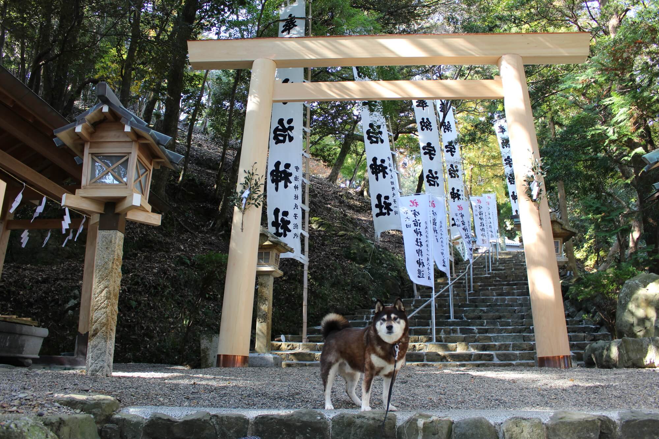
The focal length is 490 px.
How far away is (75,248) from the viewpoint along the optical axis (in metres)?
10.1

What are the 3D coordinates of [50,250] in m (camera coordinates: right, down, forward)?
(-5.59, 0.63, 9.75)

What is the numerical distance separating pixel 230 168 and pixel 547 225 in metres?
11.3

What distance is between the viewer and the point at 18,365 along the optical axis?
6.60 m

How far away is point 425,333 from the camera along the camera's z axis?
974cm

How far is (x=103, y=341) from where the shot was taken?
5.09m

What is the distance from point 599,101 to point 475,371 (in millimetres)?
8756

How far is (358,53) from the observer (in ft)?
26.3

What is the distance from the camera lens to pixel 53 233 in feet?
33.1

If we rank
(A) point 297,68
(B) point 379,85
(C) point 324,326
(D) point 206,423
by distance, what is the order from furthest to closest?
1. (A) point 297,68
2. (B) point 379,85
3. (C) point 324,326
4. (D) point 206,423

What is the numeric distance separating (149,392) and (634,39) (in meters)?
10.6

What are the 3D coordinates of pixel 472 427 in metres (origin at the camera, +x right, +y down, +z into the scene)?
(0.93, 1.35, 3.15)

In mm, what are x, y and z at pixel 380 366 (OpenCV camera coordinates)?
(374, 1078, 3576)

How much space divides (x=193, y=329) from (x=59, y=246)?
3.45 meters

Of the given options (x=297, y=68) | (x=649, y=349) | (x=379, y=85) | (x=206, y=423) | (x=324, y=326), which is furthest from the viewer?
(x=297, y=68)

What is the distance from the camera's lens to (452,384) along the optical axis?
5.27 meters

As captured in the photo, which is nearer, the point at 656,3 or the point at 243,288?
the point at 243,288

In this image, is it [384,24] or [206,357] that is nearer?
[206,357]

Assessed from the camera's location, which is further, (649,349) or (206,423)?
(649,349)

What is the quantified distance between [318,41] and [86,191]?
4590 millimetres

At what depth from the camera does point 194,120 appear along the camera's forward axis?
12.5m

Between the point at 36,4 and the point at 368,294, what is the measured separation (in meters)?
9.21

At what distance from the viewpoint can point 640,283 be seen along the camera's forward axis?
7.69m
